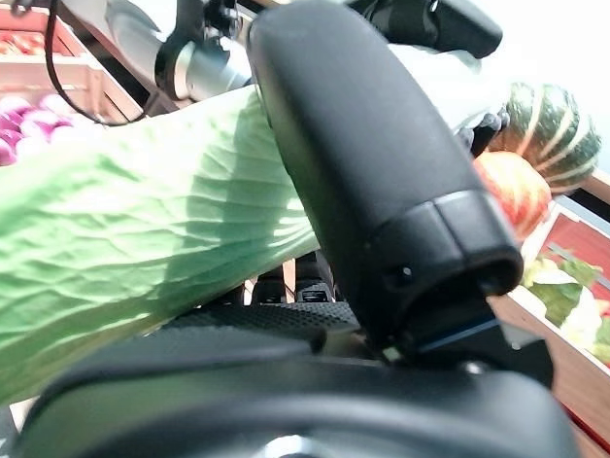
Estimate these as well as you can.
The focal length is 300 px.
- Distance, the spot at pixel column 215, row 13 to the spot at pixel column 231, row 42? I need it in mm.
- I'd say 17 mm.
- Judging from the image, how far is the spot at pixel column 229, row 52 from the spot at pixel column 227, row 23? I need it in mm.
- 15 mm
- What distance separates the spot at pixel column 190, row 25 from the camera? I need it in mm.
- 181 mm or so.
- How far back from the lens is the spot at pixel column 229, row 52? I need it in mm.
- Roughly 187 mm from the viewpoint.
- Along the viewing direction, how far away is the spot at pixel column 227, row 23? I need it in mm.
- Looks like 180 mm.
